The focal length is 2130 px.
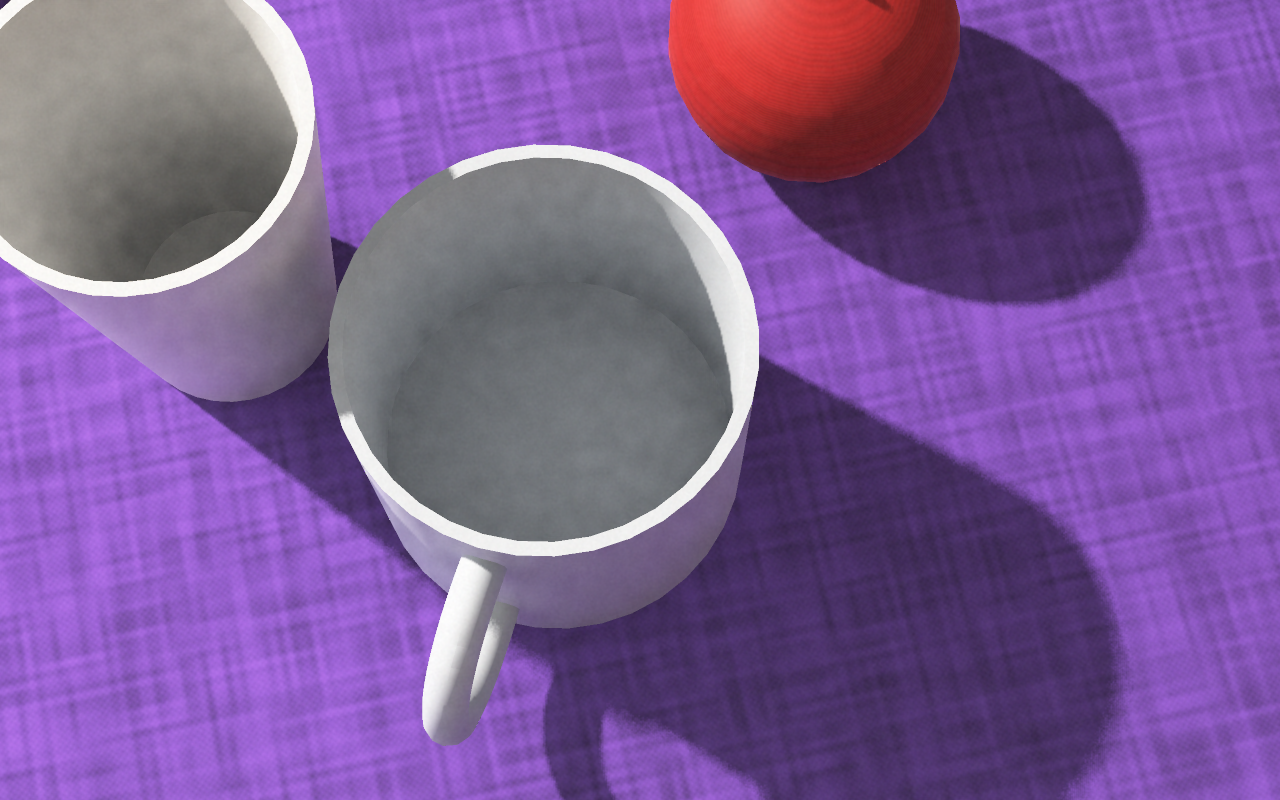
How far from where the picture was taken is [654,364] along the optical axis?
0.53 metres

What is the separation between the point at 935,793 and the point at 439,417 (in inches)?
5.92

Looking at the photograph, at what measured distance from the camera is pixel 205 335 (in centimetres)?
45.9

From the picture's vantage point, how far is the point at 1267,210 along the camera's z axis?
1.783 feet

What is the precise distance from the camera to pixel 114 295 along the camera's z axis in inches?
16.44

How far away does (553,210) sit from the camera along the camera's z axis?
1.598 feet

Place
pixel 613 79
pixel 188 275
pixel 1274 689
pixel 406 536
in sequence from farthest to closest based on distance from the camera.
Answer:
pixel 613 79 → pixel 1274 689 → pixel 406 536 → pixel 188 275

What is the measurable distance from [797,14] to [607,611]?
146 mm

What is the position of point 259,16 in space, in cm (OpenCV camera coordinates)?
(-7.8, -7.8, 43.5)

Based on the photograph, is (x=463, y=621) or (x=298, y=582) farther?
(x=298, y=582)

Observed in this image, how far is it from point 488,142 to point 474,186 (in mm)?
87

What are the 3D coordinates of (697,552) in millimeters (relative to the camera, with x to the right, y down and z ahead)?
(14, 36, 502)

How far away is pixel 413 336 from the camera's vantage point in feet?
1.70

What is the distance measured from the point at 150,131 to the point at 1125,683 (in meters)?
0.27

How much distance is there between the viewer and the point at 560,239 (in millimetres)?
505

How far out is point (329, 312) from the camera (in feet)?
1.71
